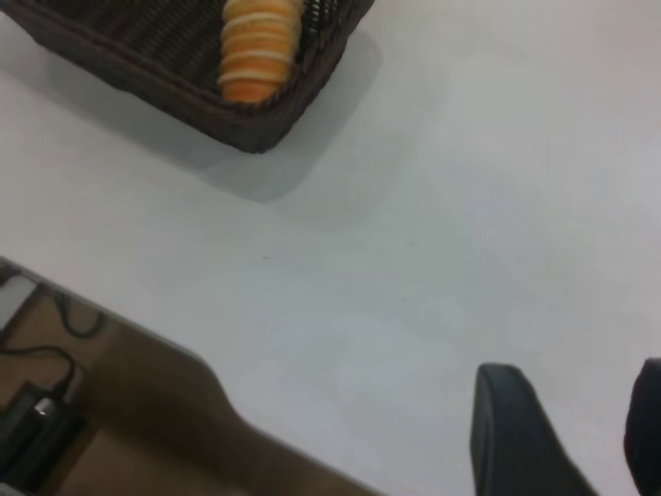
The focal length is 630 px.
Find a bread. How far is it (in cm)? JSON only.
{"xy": [259, 47], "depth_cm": 44.9}
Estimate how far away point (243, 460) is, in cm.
123.9
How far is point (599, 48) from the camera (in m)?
0.558
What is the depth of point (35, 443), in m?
1.230
